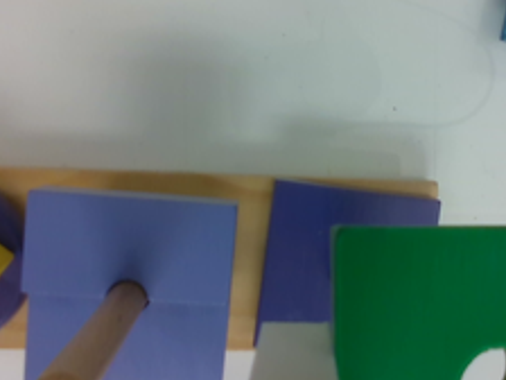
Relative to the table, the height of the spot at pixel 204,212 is 4 in.
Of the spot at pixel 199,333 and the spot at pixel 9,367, the spot at pixel 199,333 is higher.
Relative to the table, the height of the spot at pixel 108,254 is 4 in.
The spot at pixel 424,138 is 0 in above the table.
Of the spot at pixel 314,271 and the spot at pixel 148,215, the spot at pixel 314,271 is lower.
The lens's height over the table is 14 in.
